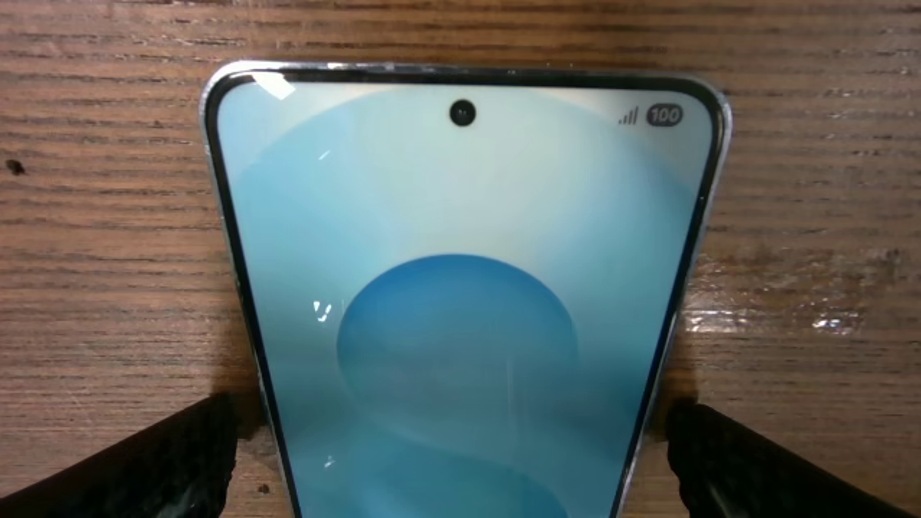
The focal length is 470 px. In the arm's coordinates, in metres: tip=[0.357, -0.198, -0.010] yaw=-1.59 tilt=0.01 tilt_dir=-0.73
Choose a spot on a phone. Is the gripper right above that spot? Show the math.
Phone: at (465, 206)
Where the gripper would land: (456, 425)
Error right in the image ~ 0.001 m
Error up in the image ~ 0.048 m
Image right, in the arm's axes = (cos(yaw), sin(yaw)) = (cos(-1.59), sin(-1.59)) = (-0.019, -1.000)
Image up, in the arm's axes = (-sin(yaw), cos(yaw)) = (1.000, -0.019)
Move = error right * image right + error up * image up = 0.001 * (-0.019, -1.000) + 0.048 * (1.000, -0.019) = (0.048, -0.002) m
New position = tip + move = (0.357, -0.198) + (0.048, -0.002) = (0.405, -0.200) m
Length of the move = sqrt(0.048**2 + (-0.002)**2) = 0.048 m
Lined up (within 0.02 m)? 0.048 >= 0.02, so no
